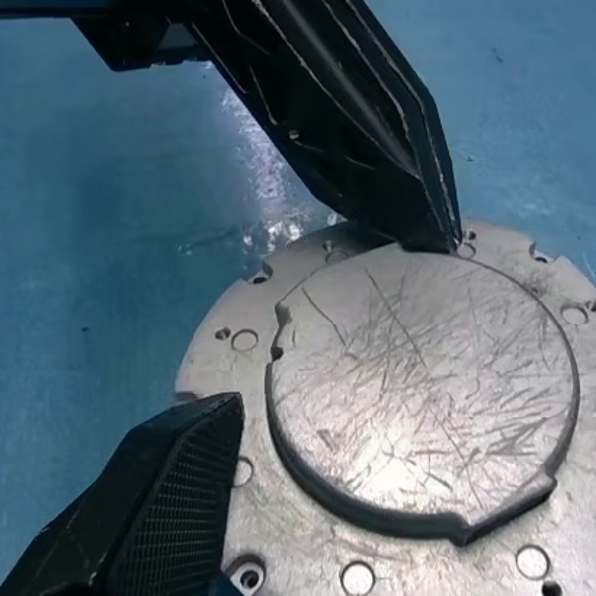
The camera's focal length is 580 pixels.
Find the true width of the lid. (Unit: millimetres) 55 mm.
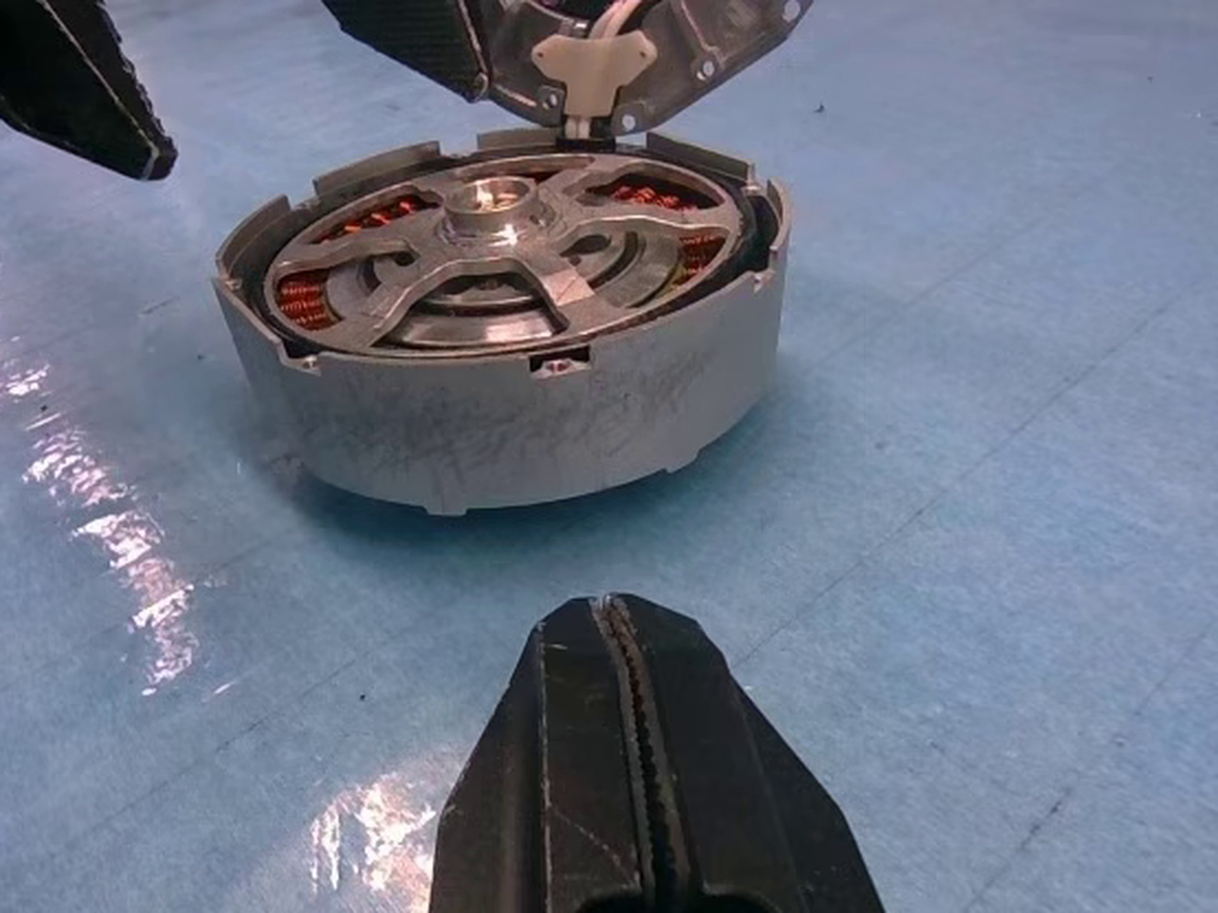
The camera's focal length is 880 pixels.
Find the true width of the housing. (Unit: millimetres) 92 mm.
